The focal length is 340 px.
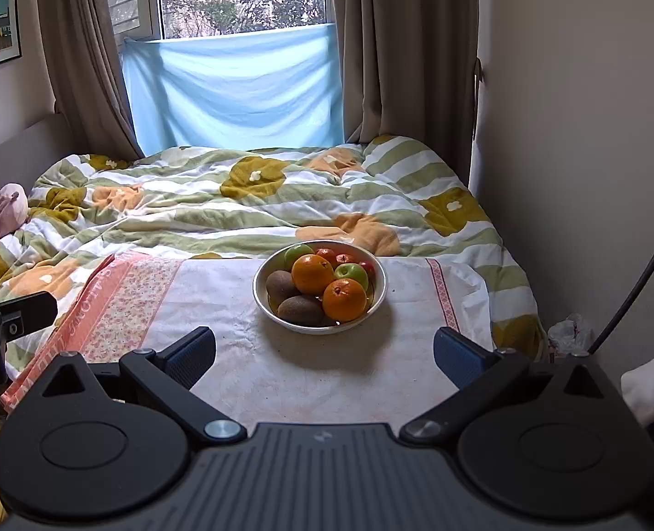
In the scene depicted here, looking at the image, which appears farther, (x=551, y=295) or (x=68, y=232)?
(x=68, y=232)

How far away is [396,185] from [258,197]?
0.49m

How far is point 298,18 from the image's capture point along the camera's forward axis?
132.3 cm

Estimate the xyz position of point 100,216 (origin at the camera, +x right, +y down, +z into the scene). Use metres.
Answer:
(-0.860, -0.180, 1.084)

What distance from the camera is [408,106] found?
4.248 feet

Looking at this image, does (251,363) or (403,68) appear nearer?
(251,363)

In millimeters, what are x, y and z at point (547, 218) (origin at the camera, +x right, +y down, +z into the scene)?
(708, -143, 924)

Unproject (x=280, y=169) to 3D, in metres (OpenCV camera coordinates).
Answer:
(-0.163, -0.337, 1.164)

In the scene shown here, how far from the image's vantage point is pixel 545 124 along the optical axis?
2.815ft

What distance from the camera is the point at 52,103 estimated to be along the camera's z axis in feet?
4.12

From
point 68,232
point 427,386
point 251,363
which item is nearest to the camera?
point 427,386

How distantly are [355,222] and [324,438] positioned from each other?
3.179ft

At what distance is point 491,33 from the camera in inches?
40.82

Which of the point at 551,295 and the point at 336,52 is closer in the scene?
the point at 551,295

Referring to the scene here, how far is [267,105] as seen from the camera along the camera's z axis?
5.149 feet

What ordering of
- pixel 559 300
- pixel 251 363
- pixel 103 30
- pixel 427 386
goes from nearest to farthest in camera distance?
pixel 427 386
pixel 251 363
pixel 559 300
pixel 103 30

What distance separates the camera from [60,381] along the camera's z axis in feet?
0.22

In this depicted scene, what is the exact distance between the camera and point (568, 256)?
0.82 metres

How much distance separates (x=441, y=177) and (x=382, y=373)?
3.027ft

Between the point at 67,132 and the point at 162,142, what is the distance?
0.58m

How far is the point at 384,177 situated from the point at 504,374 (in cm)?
123.6

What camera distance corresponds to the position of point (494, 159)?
125.3cm

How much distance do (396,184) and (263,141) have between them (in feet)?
2.68
